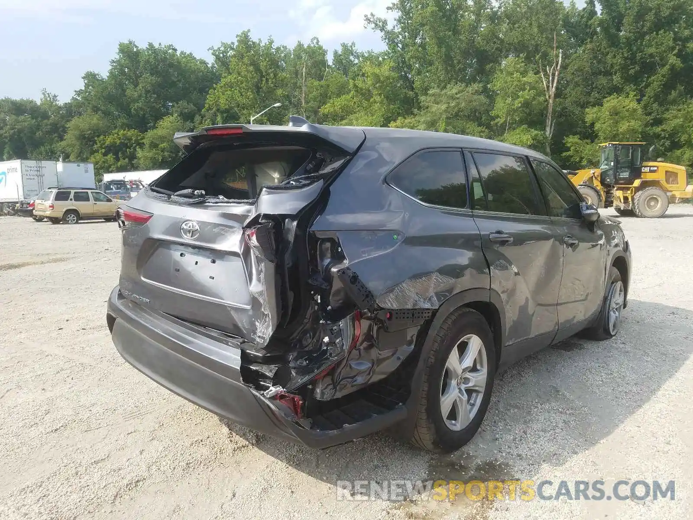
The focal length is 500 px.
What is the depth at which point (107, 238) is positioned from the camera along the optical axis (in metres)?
15.2

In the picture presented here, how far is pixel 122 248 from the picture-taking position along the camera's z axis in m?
3.36

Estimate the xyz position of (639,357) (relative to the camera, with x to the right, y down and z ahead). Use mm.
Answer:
(2694, 895, 4605)

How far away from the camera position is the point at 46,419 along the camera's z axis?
3.37 metres

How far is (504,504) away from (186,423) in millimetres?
2033

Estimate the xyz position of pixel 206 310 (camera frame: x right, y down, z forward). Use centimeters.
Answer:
(-76, 28, 272)

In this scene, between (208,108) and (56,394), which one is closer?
(56,394)

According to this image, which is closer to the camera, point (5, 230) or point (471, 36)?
point (5, 230)

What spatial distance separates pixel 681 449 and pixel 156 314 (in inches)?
130

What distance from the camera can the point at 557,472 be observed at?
112 inches

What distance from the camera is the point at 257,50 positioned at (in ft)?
168

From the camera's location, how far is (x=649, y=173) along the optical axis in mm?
20828

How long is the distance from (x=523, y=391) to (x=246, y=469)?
2196mm

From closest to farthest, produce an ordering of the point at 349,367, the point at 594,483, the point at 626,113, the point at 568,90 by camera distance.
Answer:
the point at 349,367 → the point at 594,483 → the point at 626,113 → the point at 568,90

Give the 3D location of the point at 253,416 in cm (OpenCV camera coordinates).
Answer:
(-43, 73, 233)

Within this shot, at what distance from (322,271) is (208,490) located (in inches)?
53.0

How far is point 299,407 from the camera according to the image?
228 centimetres

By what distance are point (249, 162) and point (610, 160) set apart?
20.9m

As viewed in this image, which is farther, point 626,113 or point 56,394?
point 626,113

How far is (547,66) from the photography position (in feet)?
154

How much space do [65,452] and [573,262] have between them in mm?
3819

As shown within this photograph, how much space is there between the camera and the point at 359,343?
2.34 m

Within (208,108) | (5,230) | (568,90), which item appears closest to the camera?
(5,230)
